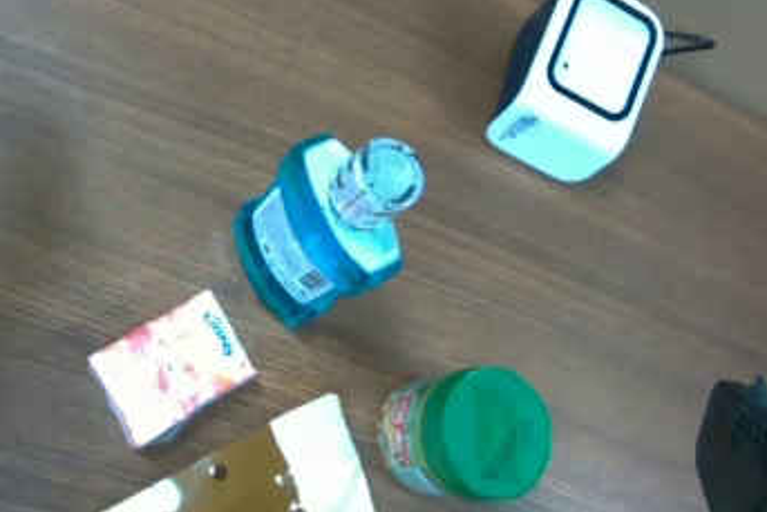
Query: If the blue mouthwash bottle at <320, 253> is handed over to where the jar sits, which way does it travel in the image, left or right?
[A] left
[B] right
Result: [B] right
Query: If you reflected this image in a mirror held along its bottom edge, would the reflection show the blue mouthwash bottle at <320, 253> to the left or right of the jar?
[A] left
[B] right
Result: [A] left
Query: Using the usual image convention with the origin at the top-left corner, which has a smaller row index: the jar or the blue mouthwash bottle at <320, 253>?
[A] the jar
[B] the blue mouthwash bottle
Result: [B] the blue mouthwash bottle
